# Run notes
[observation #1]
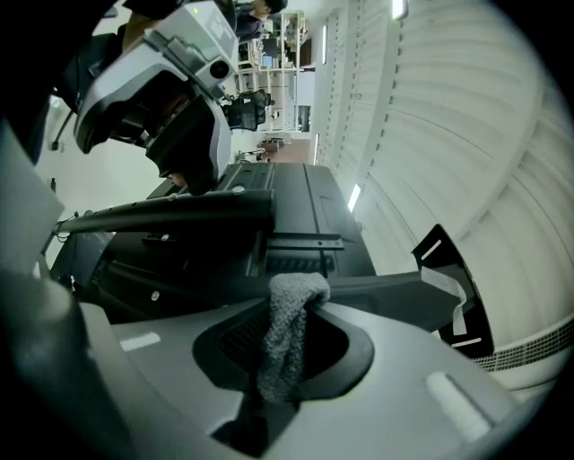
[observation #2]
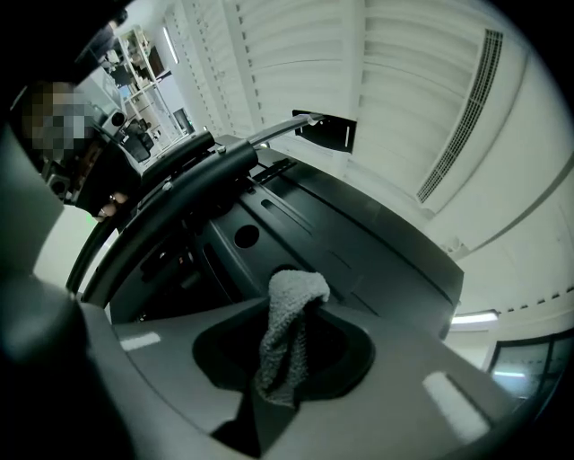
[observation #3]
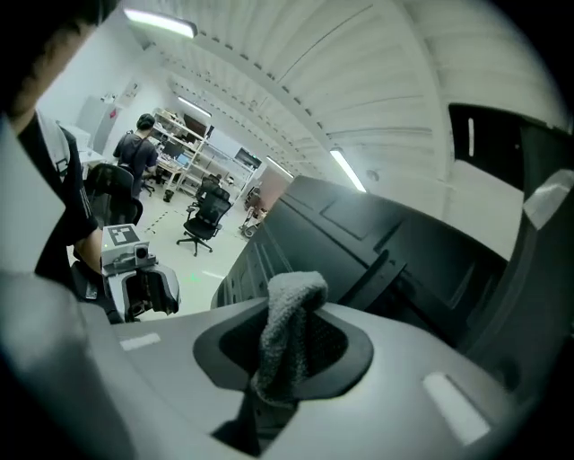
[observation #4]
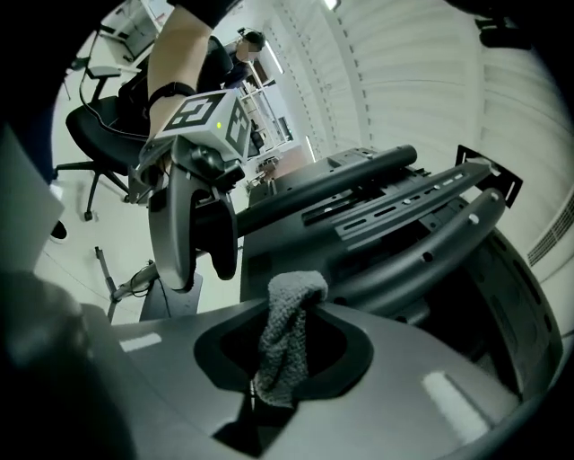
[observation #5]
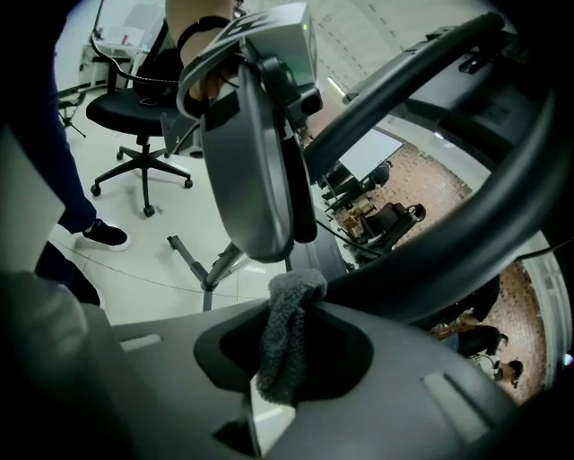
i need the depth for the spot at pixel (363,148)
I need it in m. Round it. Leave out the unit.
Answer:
2.1
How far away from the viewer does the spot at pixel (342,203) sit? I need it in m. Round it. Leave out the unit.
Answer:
2.8
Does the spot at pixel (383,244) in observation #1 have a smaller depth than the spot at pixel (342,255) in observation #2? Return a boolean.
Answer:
False
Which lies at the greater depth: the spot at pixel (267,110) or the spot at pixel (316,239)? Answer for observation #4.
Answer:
spot at pixel (267,110)
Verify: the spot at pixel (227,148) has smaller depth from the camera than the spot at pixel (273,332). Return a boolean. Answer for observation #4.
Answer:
False
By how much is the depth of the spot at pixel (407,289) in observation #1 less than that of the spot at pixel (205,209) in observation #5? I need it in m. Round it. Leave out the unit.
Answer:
0.8
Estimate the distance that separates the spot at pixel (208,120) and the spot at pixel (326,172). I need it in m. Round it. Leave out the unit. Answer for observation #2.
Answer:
4.7
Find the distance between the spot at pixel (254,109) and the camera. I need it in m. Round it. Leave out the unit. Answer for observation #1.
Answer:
1.9
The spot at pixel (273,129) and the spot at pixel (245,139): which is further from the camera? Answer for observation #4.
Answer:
spot at pixel (273,129)
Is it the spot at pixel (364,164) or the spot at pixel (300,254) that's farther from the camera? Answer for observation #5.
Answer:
spot at pixel (364,164)
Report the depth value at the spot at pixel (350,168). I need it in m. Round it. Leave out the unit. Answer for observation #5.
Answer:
2.2
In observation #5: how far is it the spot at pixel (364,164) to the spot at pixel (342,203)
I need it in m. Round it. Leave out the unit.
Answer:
1.0
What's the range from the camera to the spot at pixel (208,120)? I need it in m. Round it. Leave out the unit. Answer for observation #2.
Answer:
3.5
